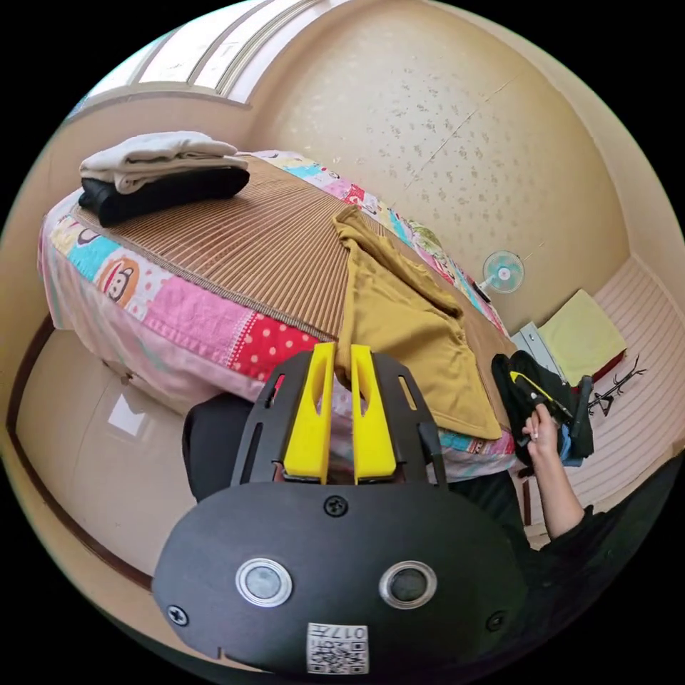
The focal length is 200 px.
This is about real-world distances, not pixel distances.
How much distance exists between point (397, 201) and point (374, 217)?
77.9 cm

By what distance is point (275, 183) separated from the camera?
542mm

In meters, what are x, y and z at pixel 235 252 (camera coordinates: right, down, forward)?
(-0.171, -0.152, 0.266)

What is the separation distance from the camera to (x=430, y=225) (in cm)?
148.0

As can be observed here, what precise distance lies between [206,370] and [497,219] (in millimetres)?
2222

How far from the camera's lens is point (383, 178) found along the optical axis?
49.56 inches

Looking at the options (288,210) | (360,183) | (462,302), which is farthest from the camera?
(360,183)

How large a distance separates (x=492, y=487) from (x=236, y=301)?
76.1cm

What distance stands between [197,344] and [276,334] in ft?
0.31

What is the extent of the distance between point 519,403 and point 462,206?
1.67 meters

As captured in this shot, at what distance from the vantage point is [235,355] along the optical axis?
0.677ft

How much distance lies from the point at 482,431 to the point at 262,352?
18.14 inches

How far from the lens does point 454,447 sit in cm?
34.1

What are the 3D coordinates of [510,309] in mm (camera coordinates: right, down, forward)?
(1979, -484, 1908)

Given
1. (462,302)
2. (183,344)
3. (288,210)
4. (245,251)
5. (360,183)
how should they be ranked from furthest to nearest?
(360,183)
(462,302)
(288,210)
(245,251)
(183,344)

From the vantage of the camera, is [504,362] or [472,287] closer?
[504,362]

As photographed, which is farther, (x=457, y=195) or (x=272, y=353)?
(x=457, y=195)

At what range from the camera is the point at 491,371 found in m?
0.63

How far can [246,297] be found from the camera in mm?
229

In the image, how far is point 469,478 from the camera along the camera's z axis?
0.48 m

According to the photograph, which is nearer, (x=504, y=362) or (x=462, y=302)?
(x=504, y=362)

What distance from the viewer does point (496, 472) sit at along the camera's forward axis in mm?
468

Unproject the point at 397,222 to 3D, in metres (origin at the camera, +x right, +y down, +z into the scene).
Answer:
(0.374, -0.918, 1.267)
